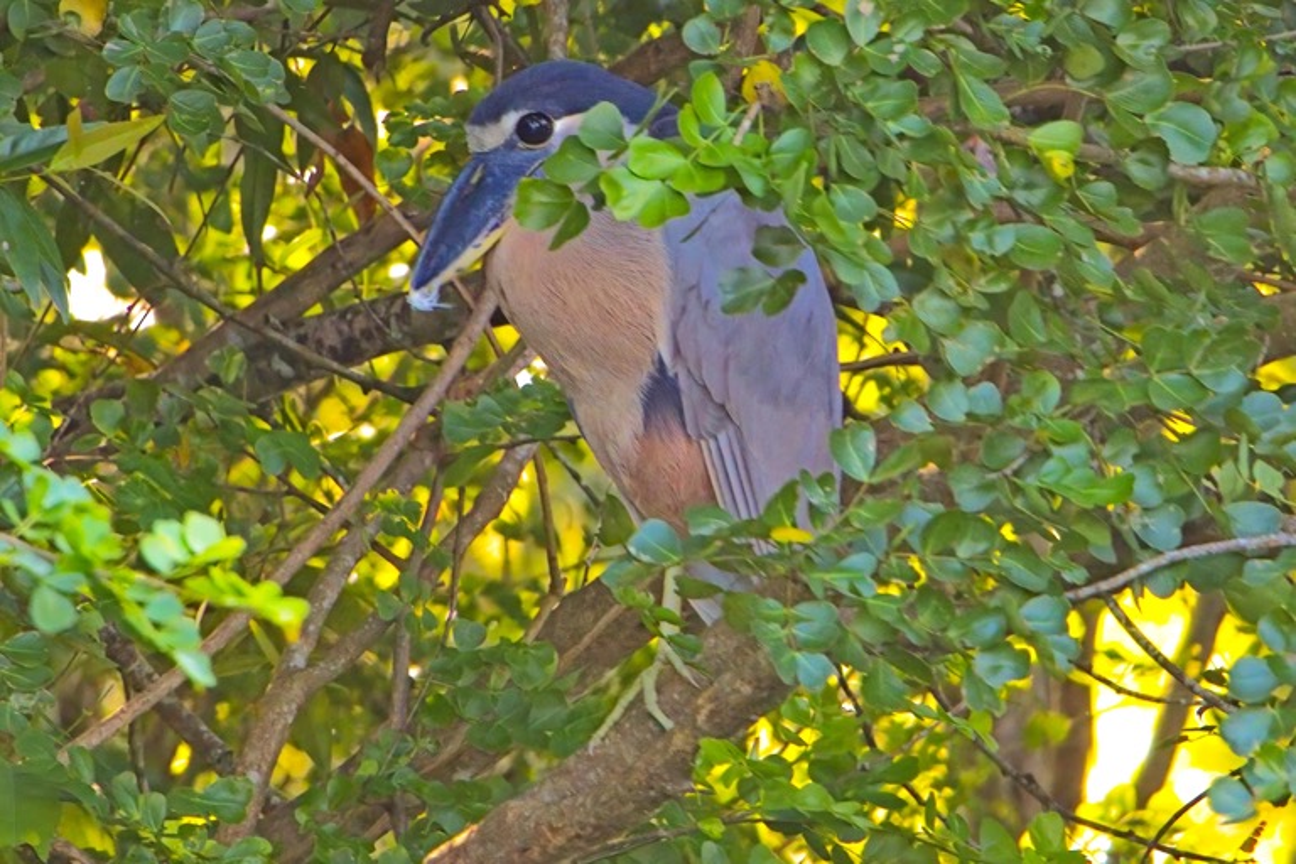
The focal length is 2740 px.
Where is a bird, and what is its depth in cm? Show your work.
Location: (643, 314)
Edge pixels: (476, 107), (780, 486)
Apparent size = √((780 − 476)² + (486 − 107)²) = 486 px
Real size ≈ 30.4 cm
Depth = focal length × real size ÷ apparent size = 2740 × 30.4 ÷ 486 = 171.4 cm
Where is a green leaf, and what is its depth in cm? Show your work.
Location: (259, 176)
Edge pixels: (253, 262), (262, 112)
Apparent size = √((262 − 253)² + (262 − 112)²) = 150 px
Real size ≈ 10.3 cm
Depth = focal length × real size ÷ apparent size = 2740 × 10.3 ÷ 150 = 188.1 cm
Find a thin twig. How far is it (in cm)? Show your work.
Location: (213, 301)
Edge pixels: (41, 176), (402, 399)
Apparent size = √((402 − 41)² + (399 − 176)²) = 424 px
Real size ≈ 28.3 cm
Depth = focal length × real size ÷ apparent size = 2740 × 28.3 ÷ 424 = 182.9 cm
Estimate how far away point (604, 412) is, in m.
1.727
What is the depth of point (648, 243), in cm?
170.4
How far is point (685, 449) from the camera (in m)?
1.751
